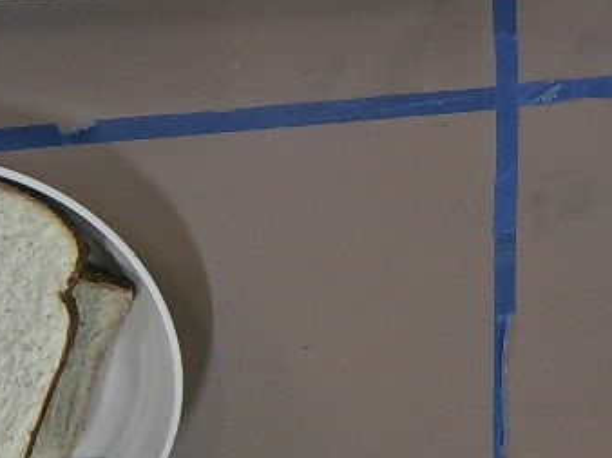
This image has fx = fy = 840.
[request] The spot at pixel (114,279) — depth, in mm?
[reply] Somewhere near 354 millimeters.
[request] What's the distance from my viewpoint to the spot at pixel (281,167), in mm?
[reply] It's about 359 millimeters away.
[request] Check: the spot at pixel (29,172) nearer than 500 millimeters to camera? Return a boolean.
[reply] True
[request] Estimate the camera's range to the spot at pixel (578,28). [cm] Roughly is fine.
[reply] About 35 centimeters.
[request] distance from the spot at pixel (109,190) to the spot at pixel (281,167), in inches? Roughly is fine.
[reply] The distance is about 3 inches.
